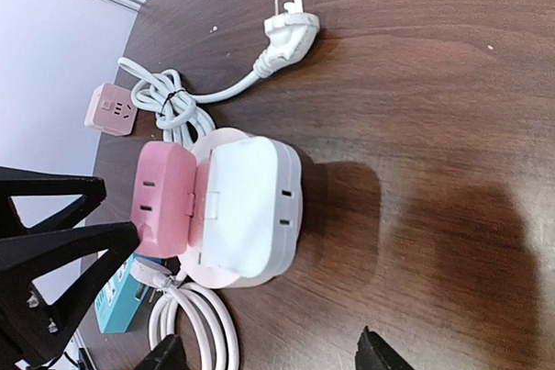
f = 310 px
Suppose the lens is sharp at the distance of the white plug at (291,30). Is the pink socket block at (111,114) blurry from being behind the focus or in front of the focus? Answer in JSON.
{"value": "behind the focus"}
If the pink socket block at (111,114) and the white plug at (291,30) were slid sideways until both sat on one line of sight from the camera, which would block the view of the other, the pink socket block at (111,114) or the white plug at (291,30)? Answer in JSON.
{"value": "the white plug"}
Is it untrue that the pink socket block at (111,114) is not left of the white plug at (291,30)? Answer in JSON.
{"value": "yes"}
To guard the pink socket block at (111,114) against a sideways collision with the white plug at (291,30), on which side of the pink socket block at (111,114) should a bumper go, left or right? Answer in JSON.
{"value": "right"}
